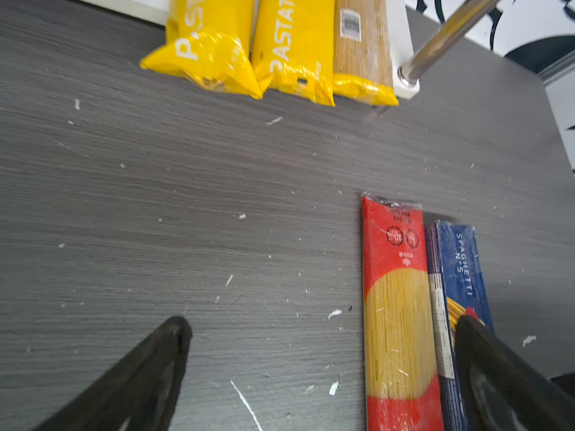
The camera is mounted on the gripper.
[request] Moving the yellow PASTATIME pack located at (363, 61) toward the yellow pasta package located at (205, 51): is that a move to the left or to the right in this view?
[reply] Left.
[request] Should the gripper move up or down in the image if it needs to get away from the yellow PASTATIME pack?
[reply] Down.
